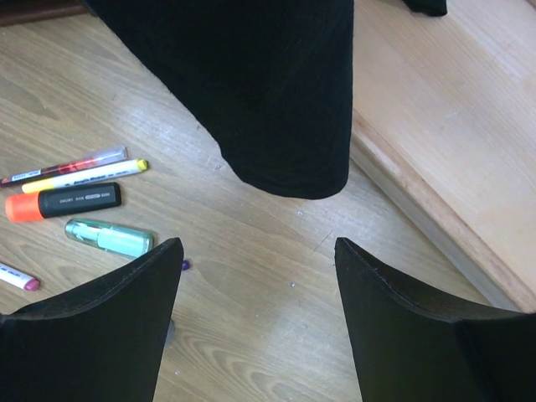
Compare the yellow marker @ x=131, y=167 and the pink marker @ x=13, y=276: which is nearer the fingertips?

Pretty sure it's the yellow marker.

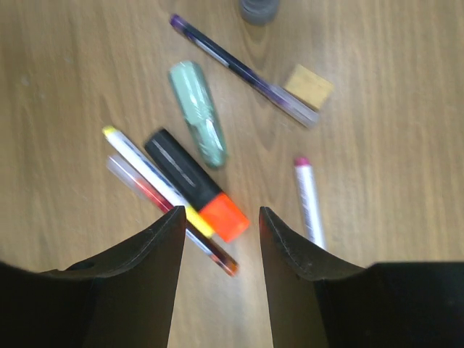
Compare the pink marker @ x=303, y=168 and the pale green marker @ x=187, y=80: which is nearer the fingertips?

Pretty sure it's the pink marker.

